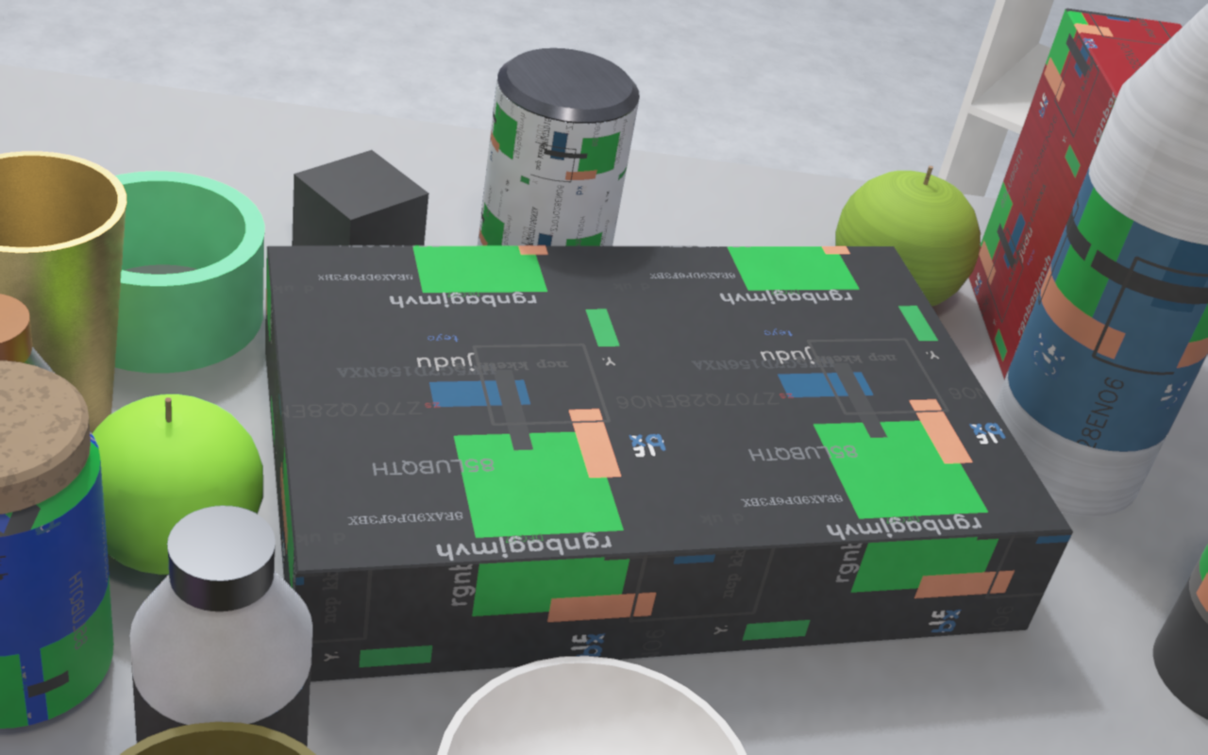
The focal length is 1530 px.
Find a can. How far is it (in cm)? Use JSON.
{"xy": [557, 150], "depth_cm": 68.6}
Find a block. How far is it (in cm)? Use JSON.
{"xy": [358, 205], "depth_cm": 72.8}
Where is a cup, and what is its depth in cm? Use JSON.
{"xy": [69, 272], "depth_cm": 57.3}
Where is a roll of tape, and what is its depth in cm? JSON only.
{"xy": [192, 301], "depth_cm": 66.6}
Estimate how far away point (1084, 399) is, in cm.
66.5
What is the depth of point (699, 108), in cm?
227.1
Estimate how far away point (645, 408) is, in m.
0.62
